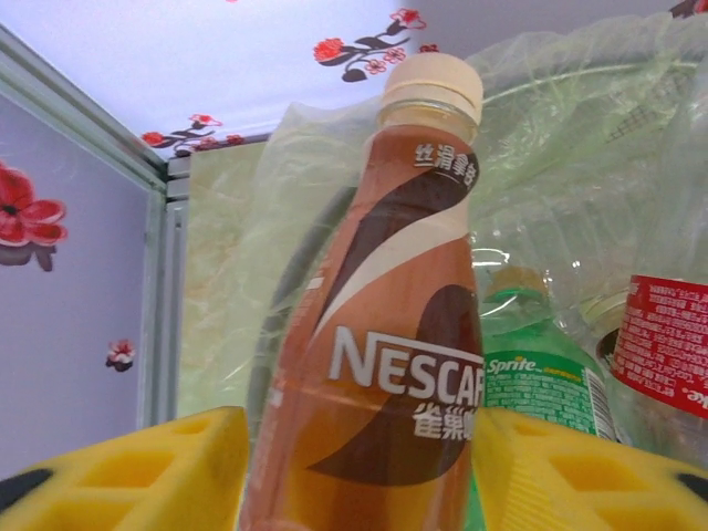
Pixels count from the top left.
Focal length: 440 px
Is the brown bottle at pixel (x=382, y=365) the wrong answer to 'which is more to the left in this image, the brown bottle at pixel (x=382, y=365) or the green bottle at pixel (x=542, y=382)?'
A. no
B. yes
A. no
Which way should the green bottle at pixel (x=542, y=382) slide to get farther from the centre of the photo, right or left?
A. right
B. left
A. right
